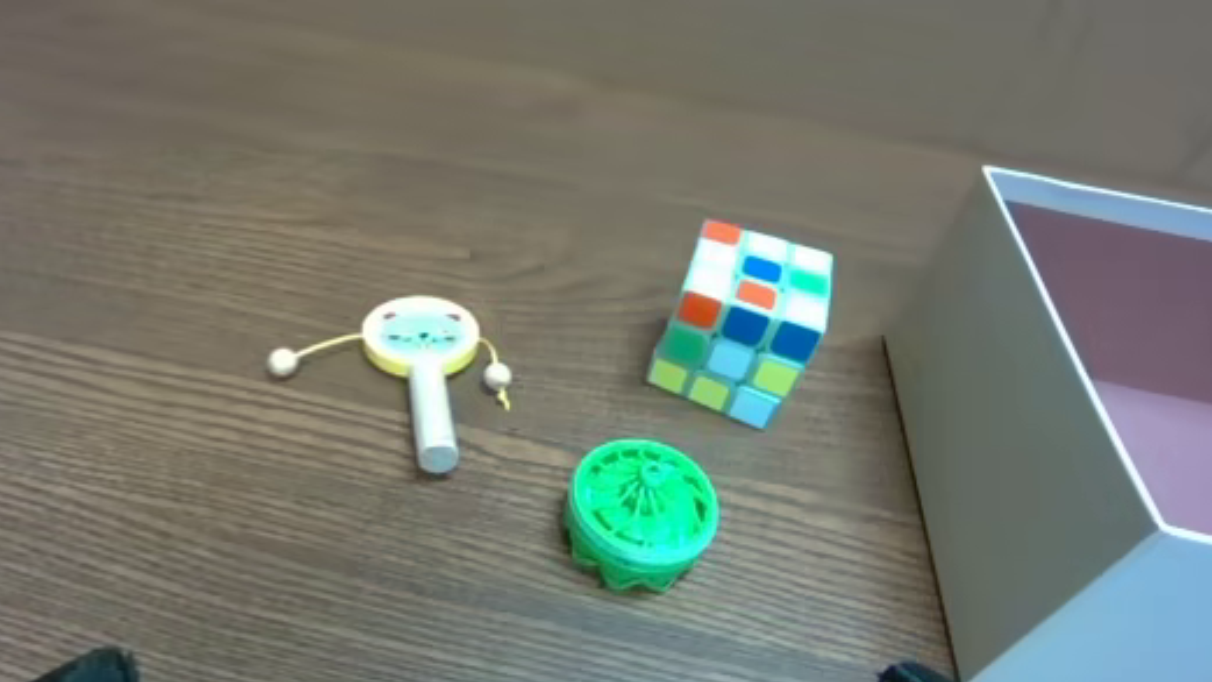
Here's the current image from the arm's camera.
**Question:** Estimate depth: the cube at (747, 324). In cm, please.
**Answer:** Around 29.2 centimeters.

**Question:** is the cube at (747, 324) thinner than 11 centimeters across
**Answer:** Yes.

